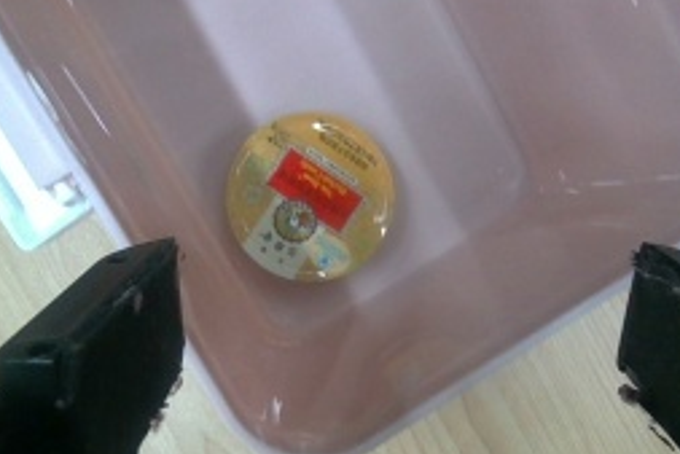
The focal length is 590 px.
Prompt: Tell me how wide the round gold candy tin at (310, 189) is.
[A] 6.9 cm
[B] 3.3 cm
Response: [A] 6.9 cm

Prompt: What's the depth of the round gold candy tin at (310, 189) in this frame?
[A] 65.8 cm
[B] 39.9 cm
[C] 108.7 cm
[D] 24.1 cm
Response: [D] 24.1 cm

